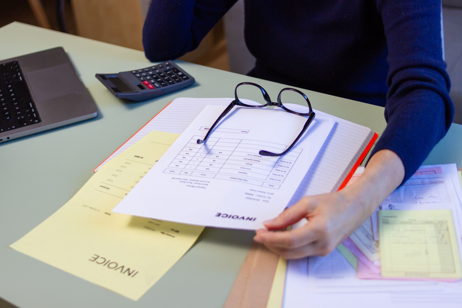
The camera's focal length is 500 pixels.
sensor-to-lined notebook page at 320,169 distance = 678 mm
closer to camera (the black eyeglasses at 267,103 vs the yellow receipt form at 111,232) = the yellow receipt form
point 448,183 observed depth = 656 mm
